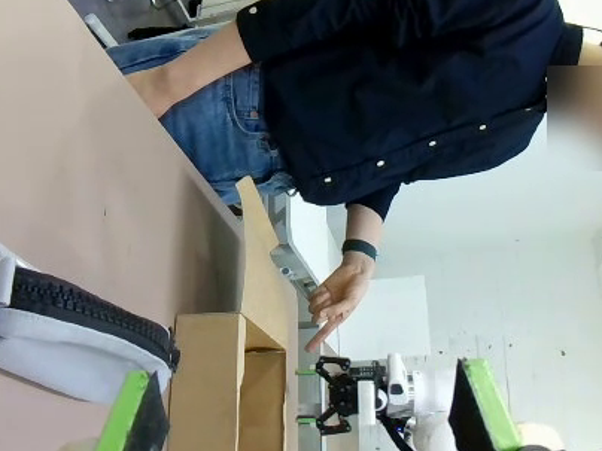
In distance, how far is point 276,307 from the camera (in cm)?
81.0

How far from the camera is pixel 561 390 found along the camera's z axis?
319.4 cm

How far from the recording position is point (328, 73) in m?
0.784

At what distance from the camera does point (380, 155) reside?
0.846m

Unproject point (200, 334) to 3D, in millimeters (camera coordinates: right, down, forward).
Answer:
(-121, 133, 639)

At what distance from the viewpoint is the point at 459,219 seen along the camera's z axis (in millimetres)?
3252

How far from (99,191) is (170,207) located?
0.540ft

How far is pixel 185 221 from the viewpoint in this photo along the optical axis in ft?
2.339

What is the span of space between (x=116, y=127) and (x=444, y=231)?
3054mm

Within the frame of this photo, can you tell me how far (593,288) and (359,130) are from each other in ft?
10.602

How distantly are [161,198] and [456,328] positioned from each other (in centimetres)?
318.4

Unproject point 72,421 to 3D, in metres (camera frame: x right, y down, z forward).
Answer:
(-0.197, 0.173, 0.420)

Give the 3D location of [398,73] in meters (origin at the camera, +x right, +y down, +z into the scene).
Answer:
(0.146, -0.224, 0.771)

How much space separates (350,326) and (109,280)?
6.907 feet

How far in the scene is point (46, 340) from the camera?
1.020 feet

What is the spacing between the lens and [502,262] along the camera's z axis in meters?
3.540

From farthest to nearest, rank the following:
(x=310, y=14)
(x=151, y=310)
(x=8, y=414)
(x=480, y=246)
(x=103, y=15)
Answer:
(x=480, y=246) → (x=103, y=15) → (x=310, y=14) → (x=151, y=310) → (x=8, y=414)

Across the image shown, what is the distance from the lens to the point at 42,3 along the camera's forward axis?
1.389 feet

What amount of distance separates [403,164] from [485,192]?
2.271m

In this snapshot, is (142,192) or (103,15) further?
(103,15)

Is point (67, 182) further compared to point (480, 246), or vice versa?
point (480, 246)

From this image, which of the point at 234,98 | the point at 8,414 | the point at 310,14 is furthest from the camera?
the point at 234,98

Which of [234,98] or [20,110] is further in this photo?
[234,98]
